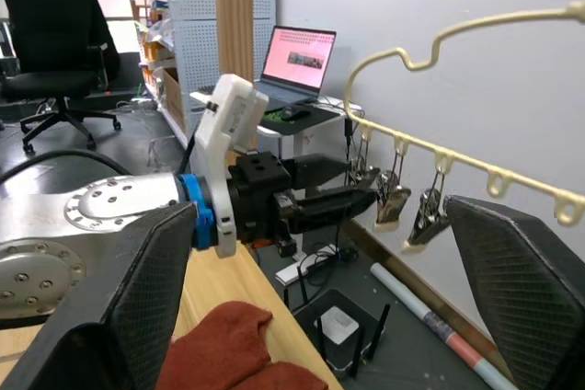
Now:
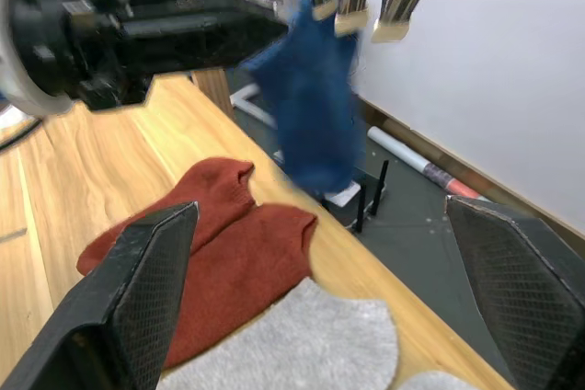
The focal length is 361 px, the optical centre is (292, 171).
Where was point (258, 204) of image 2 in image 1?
[272, 361]
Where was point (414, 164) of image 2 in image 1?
[415, 309]
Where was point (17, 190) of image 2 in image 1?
hidden
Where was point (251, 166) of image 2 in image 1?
[270, 316]
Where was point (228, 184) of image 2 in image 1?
[247, 333]
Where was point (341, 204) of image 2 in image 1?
[337, 341]
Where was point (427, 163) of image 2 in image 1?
[428, 311]
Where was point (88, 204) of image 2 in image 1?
hidden
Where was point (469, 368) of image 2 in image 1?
out of view
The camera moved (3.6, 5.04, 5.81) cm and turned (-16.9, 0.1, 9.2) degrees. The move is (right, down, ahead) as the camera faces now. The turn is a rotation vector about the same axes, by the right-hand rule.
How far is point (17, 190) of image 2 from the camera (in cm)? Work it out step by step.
In image 1: hidden, so can't triangulate
Estimated depth: about 40.2 cm
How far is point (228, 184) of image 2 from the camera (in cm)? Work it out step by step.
In image 1: (247, 333)
Lens distortion: small
With the camera's turn undone = (247, 333) rotated by (16.9, -0.1, -9.2) degrees = (266, 222)
Shift in x = 266 - 228 = 38 px
Pixels from centre = 266 - 292 = -26 px
Depth = (focal length * move right - pixels from centre * move ahead) / shift = (361 * 3.6 - (-26) * 5.81) / 38 = (1299.6 - (-151.06)) / 38 = 1450.66 / 38 = 38.2 cm
